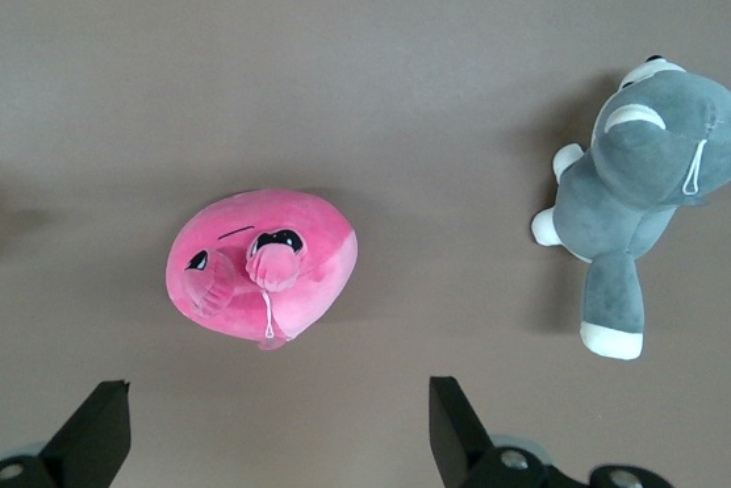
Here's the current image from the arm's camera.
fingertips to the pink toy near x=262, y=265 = 0.23 m
